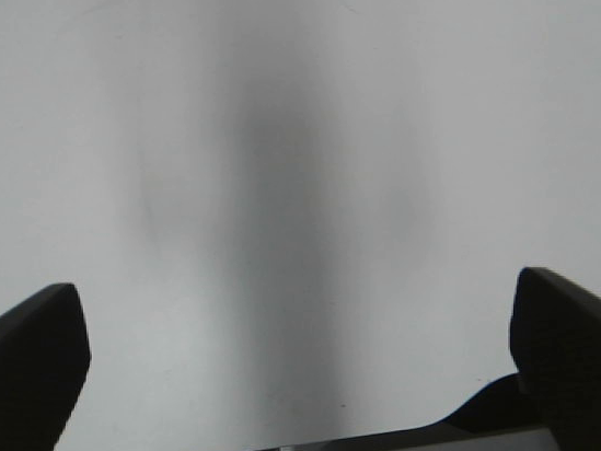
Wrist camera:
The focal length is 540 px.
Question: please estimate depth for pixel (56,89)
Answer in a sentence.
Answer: The camera is 27.7 cm from pixel (56,89).

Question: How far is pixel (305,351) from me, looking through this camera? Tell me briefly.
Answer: 29.9 cm from the camera.

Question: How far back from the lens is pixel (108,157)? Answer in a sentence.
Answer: Its depth is about 28.2 cm.

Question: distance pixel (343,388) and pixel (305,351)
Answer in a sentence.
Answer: That's roughly 2.9 cm.

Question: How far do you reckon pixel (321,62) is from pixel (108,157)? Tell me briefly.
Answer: Approximately 12.4 cm.

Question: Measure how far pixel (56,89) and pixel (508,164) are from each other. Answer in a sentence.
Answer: I get 24.8 cm.

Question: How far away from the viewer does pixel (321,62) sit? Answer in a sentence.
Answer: I'd estimate 29.4 cm.

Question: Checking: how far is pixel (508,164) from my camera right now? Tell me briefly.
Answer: 30.8 cm.

